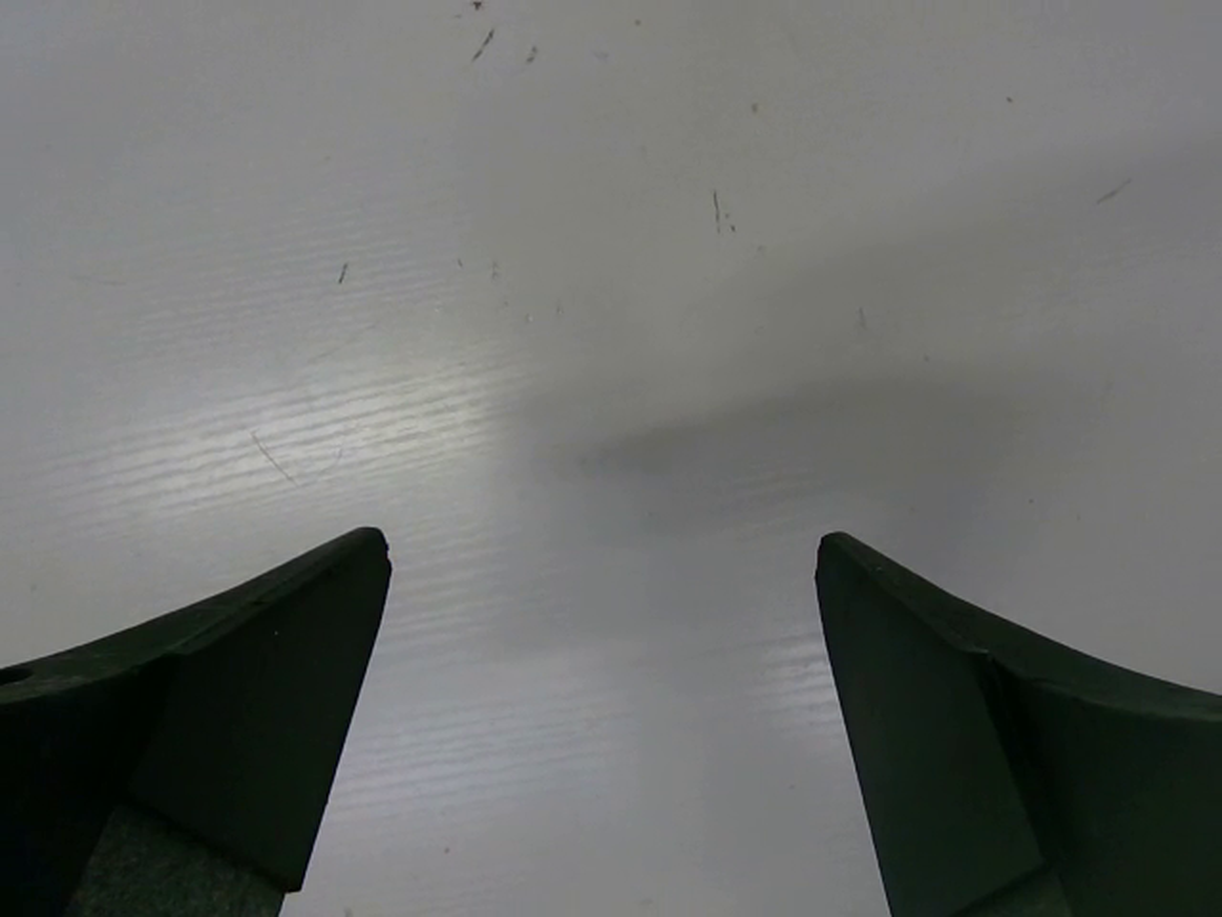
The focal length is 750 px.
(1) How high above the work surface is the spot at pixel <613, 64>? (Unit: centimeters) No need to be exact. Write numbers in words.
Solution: zero centimetres
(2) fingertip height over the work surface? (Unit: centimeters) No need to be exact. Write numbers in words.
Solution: nine centimetres
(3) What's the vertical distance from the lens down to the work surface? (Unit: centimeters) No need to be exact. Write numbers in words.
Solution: twenty-three centimetres
